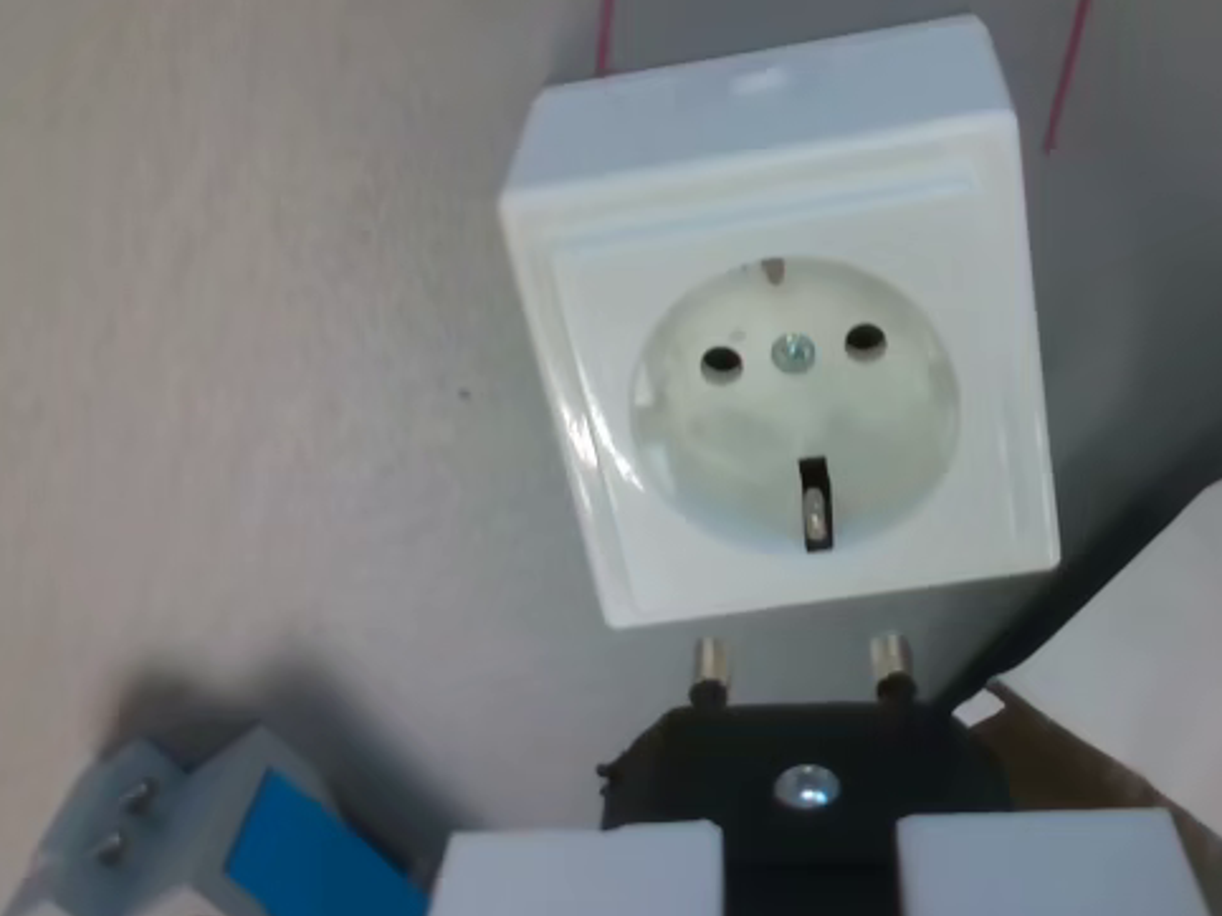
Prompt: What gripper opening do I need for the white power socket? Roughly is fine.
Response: 6 centimetres

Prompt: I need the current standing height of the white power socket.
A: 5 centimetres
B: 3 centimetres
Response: A: 5 centimetres

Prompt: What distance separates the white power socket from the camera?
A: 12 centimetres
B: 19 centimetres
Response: B: 19 centimetres

